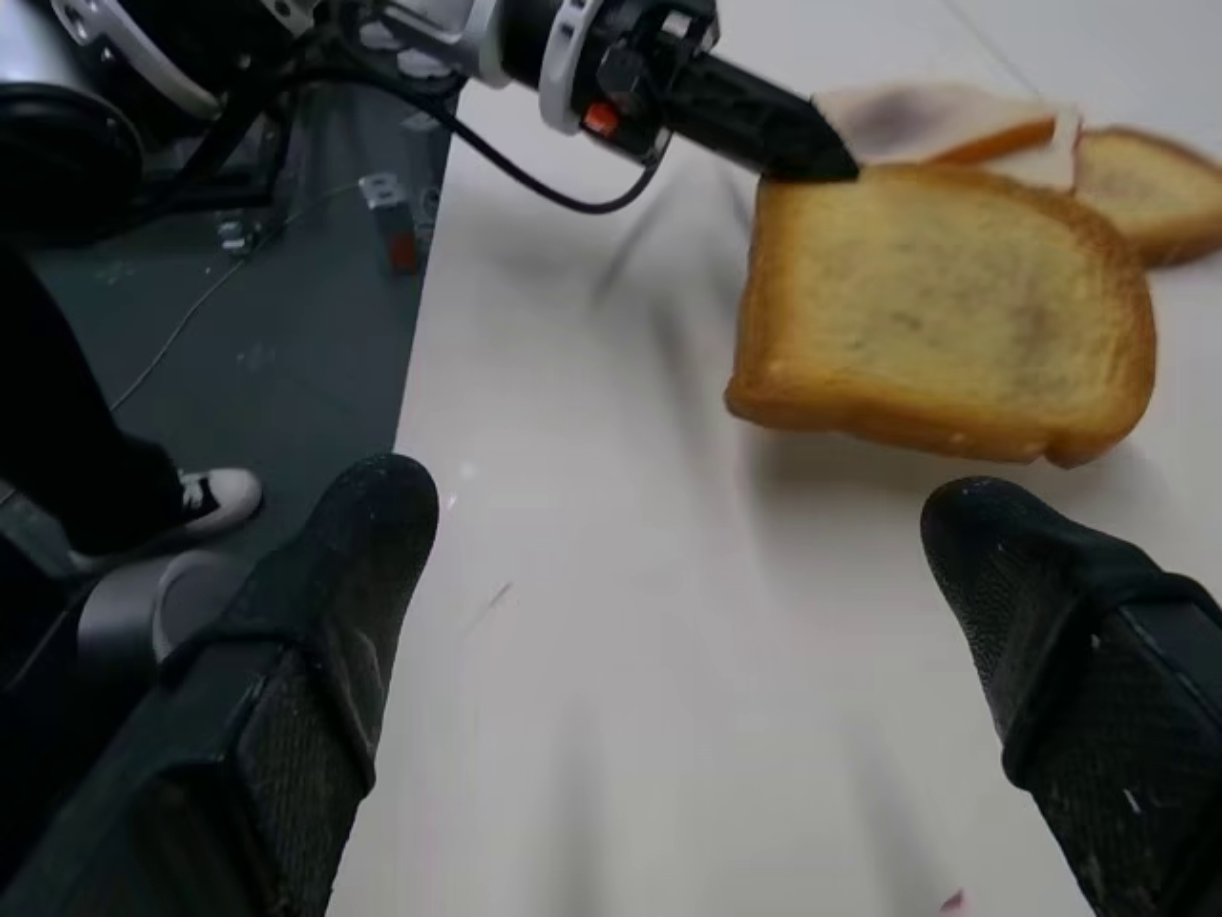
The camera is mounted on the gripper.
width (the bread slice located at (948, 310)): 13.9 cm.
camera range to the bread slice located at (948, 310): 26.1 cm.
